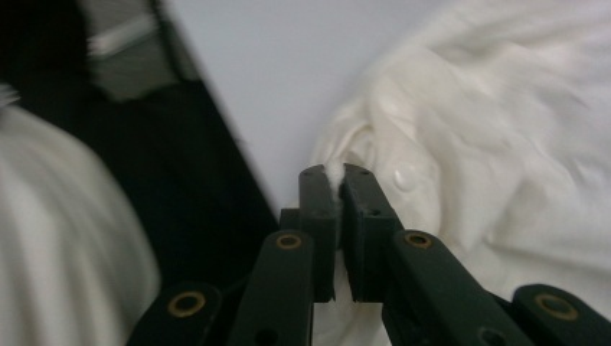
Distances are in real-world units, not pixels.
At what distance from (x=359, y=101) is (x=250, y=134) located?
0.063m

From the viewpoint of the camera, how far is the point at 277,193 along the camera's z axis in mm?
162

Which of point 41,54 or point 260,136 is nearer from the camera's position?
point 260,136

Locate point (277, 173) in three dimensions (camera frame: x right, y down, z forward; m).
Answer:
(-0.014, 0.000, 0.166)

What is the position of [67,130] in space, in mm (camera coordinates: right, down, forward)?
(-192, -35, 251)

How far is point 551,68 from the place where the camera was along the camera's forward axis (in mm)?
174

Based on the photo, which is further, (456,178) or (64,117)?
(64,117)

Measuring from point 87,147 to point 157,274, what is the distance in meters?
0.115

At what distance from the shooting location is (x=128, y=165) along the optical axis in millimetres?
246

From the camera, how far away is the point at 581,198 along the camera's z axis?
141 mm

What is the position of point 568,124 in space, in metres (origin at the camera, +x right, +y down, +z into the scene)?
(0.139, -0.026, 0.164)

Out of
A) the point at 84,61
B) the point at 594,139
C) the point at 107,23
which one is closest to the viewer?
the point at 594,139

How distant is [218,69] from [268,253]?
15.6 cm

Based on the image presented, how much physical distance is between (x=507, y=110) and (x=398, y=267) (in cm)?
14.3

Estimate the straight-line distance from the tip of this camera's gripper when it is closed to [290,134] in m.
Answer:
0.070

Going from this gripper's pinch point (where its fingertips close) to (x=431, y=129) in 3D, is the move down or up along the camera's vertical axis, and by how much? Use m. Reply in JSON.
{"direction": "up", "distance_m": 0.031}

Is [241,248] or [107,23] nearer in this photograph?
[241,248]

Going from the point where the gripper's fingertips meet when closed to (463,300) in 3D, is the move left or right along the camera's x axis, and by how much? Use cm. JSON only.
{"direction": "right", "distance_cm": 1.9}

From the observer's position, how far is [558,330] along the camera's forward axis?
50 millimetres

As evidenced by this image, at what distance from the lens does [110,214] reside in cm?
22.1

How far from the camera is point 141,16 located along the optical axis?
44.72 inches

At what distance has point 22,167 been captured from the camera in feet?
0.636

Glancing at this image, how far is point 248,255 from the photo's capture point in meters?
0.257

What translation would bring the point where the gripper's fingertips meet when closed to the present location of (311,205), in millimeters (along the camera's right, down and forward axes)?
(-7, 1, -24)

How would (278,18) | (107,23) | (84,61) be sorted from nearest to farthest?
(278,18)
(84,61)
(107,23)

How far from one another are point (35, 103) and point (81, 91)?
36mm

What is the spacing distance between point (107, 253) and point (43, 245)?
36 millimetres
